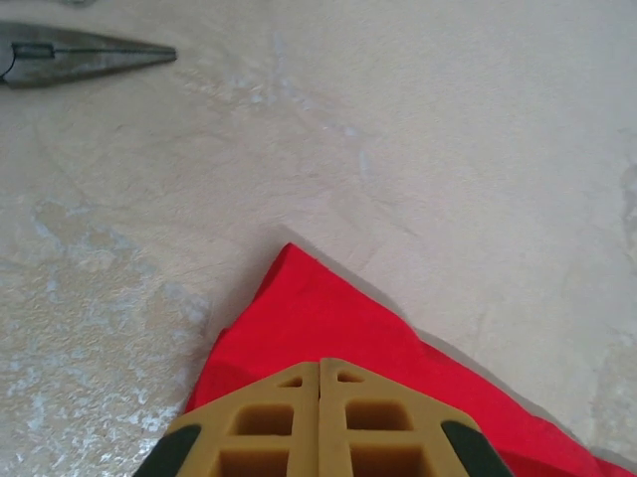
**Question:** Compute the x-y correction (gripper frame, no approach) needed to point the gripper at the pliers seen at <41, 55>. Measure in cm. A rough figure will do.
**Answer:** Left: 9 cm, then up: 7 cm

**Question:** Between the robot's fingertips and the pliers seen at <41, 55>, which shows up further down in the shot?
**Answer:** The robot's fingertips

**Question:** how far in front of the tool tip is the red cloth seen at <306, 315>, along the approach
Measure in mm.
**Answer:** About 65 mm

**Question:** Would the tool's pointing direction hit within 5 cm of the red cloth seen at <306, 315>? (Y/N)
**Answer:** Y

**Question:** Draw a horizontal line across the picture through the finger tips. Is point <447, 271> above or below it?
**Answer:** Above

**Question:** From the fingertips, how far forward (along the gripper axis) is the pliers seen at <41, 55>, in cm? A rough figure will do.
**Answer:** About 7 cm

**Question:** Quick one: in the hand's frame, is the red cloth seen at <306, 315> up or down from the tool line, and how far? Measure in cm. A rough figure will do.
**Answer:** Down: 3 cm

